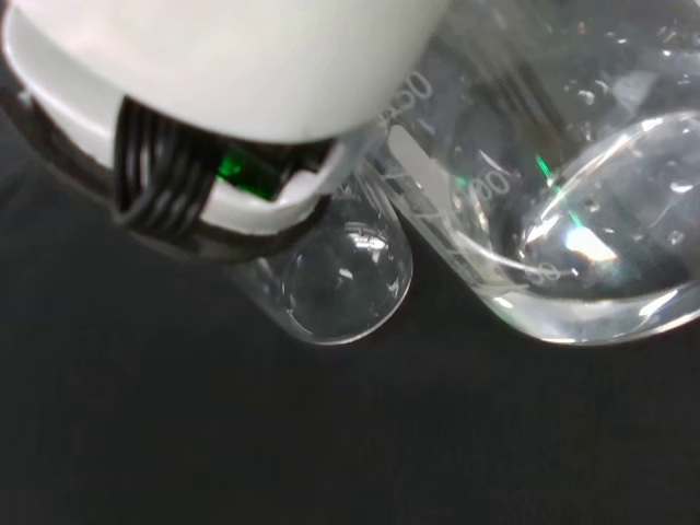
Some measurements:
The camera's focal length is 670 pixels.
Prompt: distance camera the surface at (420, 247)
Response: Measured from the camera, the surface at (420, 247) is 11.0 inches away.

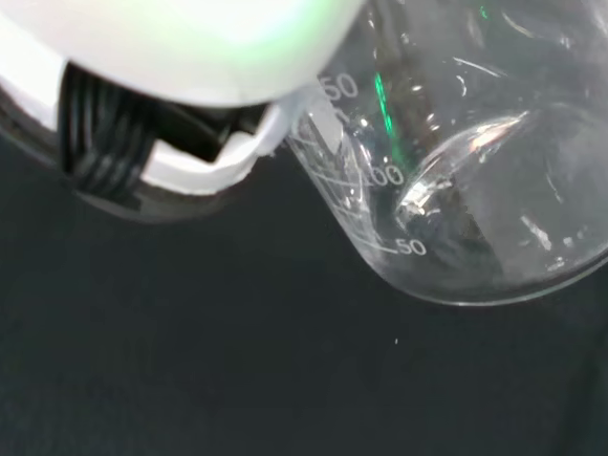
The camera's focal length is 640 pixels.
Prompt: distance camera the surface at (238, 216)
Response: Measured from the camera, the surface at (238, 216) is 10.6 inches away.

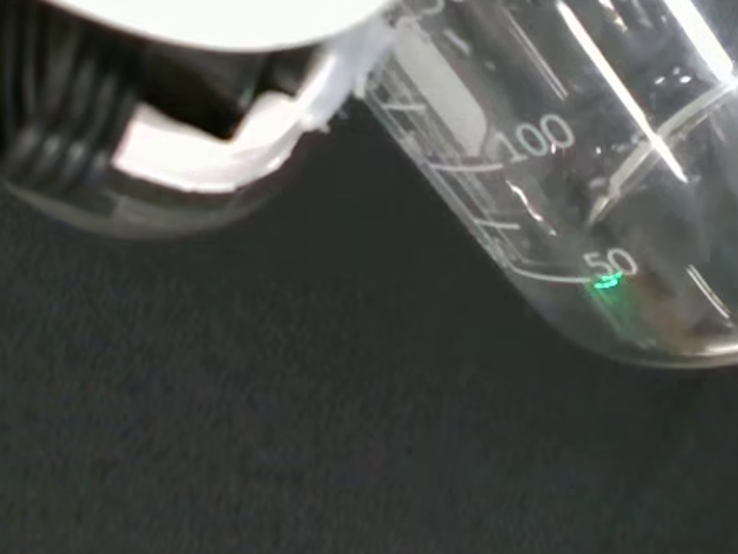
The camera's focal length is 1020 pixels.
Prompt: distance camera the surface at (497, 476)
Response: Measured from the camera, the surface at (497, 476) is 12.2 inches away.

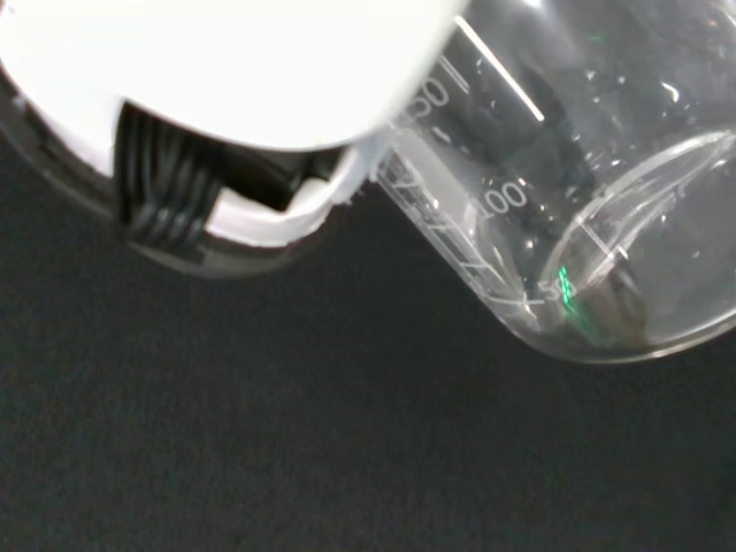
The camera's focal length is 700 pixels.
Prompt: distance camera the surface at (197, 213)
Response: Measured from the camera, the surface at (197, 213) is 5.5 inches away.

